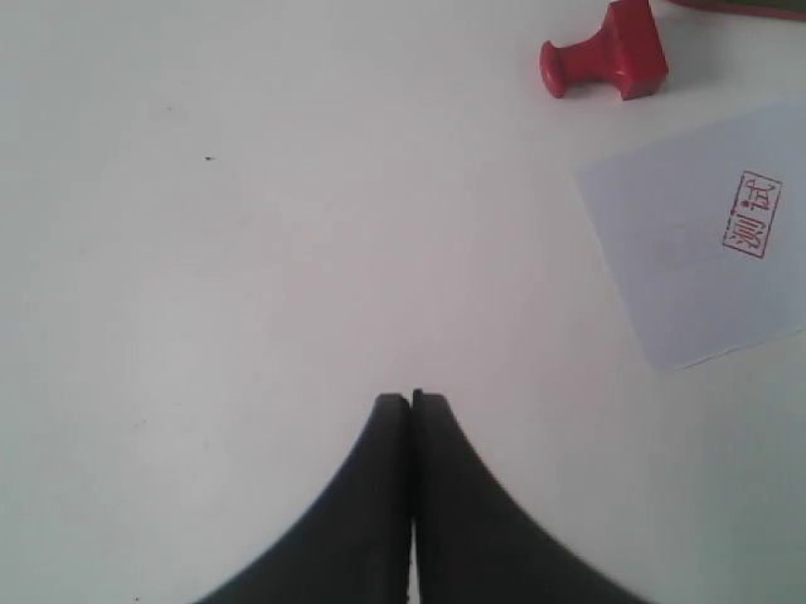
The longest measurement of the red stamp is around 0.039 m.
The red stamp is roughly 0.019 m across.
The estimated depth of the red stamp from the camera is 0.294 m.
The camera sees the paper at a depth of 0.293 m.
